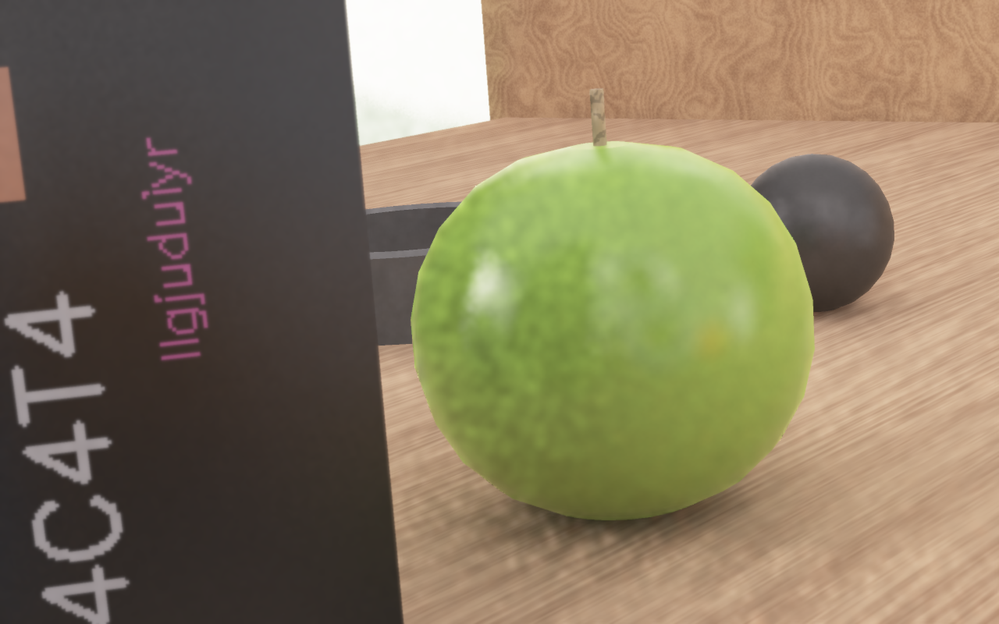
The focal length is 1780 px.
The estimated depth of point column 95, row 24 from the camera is 15.8 centimetres.
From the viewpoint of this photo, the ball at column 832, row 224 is 46.2 centimetres away.
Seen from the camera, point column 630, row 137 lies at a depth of 91.4 centimetres.
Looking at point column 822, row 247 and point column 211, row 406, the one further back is point column 822, row 247.
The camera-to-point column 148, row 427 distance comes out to 16.6 centimetres.
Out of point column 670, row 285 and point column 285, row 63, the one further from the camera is point column 670, row 285.
